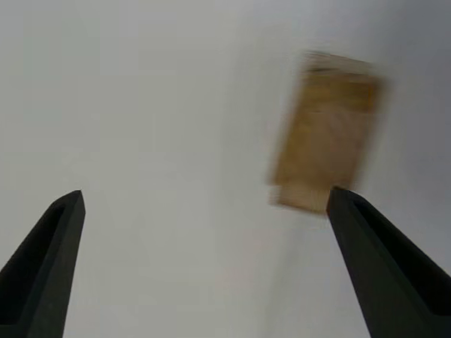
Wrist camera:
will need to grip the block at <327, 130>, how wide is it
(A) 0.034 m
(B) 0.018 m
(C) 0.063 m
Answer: A
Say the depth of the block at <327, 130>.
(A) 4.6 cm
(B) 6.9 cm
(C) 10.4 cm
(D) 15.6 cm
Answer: D
